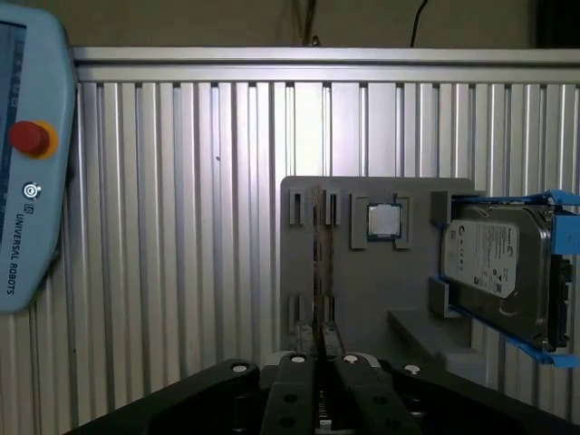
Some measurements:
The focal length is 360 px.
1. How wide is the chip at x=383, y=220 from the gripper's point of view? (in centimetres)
about 3.3 centimetres
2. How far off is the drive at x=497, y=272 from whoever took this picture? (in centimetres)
about 28.3 centimetres
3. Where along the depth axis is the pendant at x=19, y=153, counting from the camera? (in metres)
about 0.339 metres
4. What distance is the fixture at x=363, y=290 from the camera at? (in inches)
about 15.0 inches
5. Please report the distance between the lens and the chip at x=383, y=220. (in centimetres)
about 36.6 centimetres
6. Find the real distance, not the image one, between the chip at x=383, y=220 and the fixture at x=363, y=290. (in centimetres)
about 7.8 centimetres
